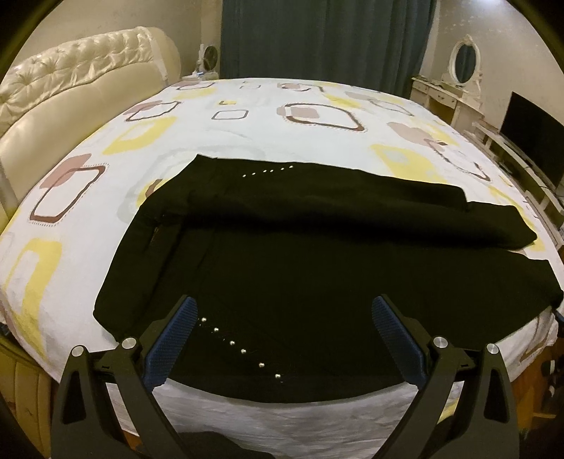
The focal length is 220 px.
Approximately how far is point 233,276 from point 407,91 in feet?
11.235

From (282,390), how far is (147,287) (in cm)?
15.9

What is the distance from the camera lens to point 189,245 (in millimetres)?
228

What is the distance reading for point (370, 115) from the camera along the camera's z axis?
675mm

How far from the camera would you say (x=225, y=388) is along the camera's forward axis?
13.4 cm

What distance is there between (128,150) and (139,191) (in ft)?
0.797

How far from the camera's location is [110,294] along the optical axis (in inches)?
6.23

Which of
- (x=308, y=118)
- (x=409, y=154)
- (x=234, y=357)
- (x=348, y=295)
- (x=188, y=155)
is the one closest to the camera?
(x=234, y=357)

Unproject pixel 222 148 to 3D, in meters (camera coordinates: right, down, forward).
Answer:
(-0.128, -0.181, 0.408)

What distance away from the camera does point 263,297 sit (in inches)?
7.61

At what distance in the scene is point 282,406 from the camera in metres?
0.134

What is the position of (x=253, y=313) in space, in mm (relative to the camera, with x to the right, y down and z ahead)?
(-27, 69, 182)

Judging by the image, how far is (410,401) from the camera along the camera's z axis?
0.129 metres

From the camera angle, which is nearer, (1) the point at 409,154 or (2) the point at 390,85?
(1) the point at 409,154

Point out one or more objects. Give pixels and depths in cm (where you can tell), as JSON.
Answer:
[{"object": "oval mirror", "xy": [465, 63]}, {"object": "cream tufted headboard", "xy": [71, 92]}, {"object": "TV", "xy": [532, 141]}, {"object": "white sheet", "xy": [246, 130], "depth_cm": 47.9}]

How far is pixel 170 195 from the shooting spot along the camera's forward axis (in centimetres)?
25.1

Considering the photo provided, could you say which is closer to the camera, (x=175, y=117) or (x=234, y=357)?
(x=234, y=357)

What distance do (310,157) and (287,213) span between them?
19.9cm
